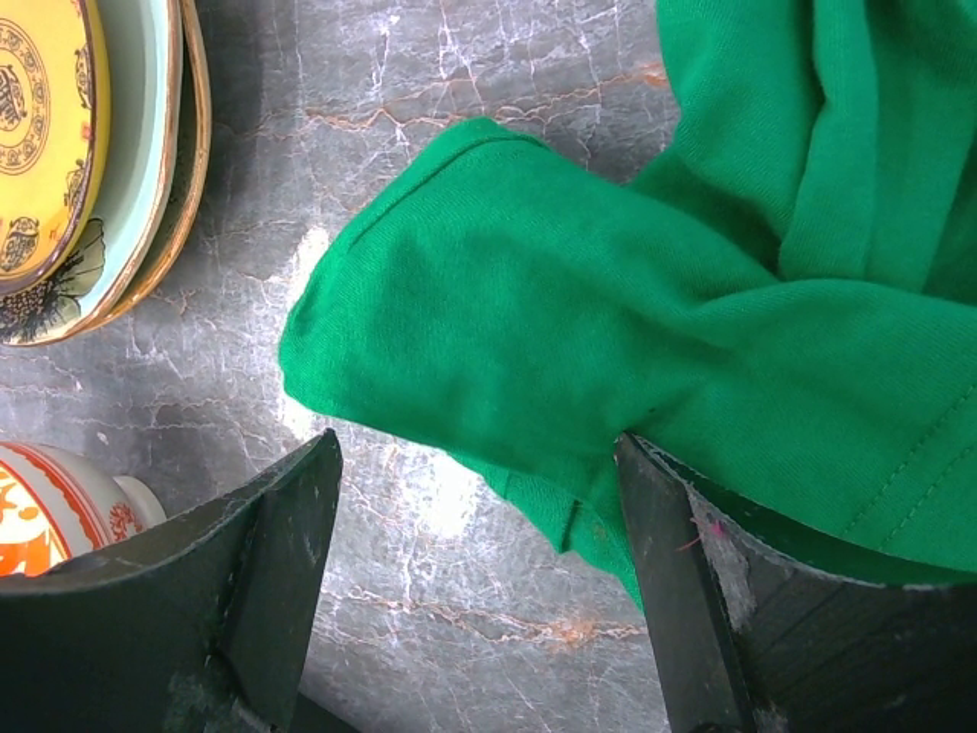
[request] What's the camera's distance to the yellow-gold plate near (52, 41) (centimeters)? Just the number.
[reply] 20.8
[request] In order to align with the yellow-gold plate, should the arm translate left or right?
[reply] left
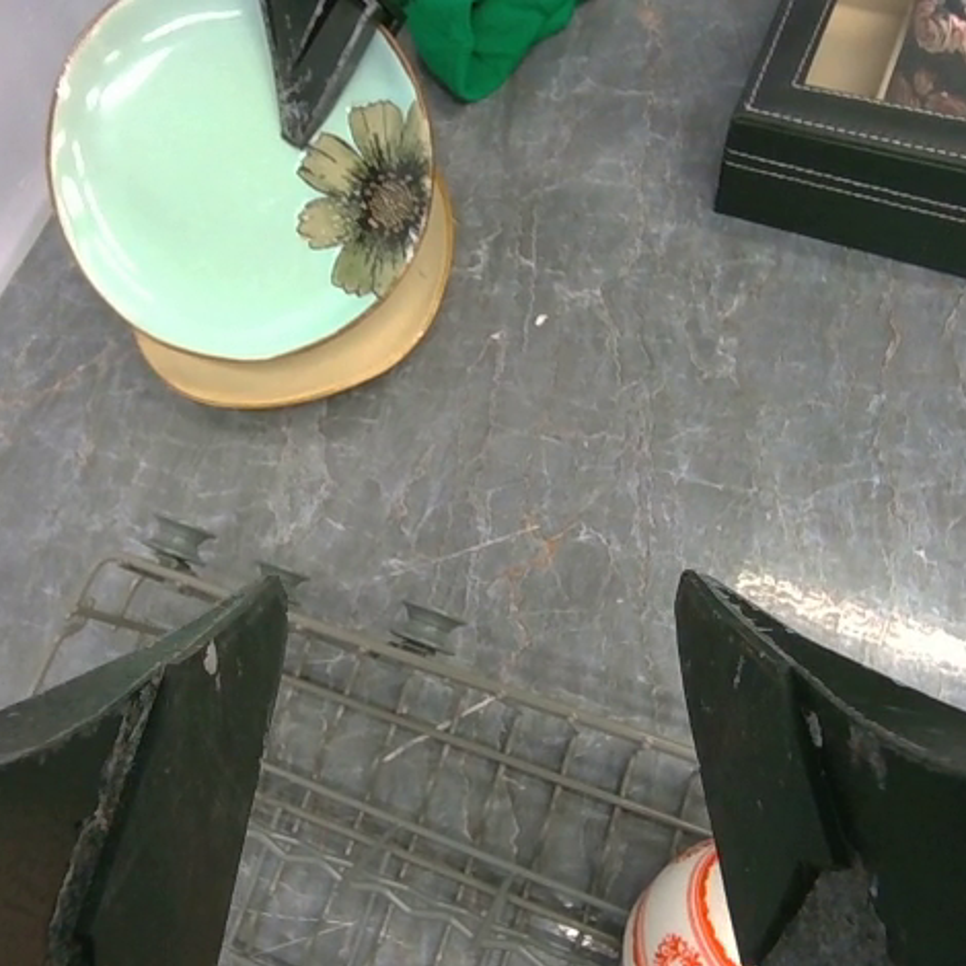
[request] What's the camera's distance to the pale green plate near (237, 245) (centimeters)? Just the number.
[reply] 42.4
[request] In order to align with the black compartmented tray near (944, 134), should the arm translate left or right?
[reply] right
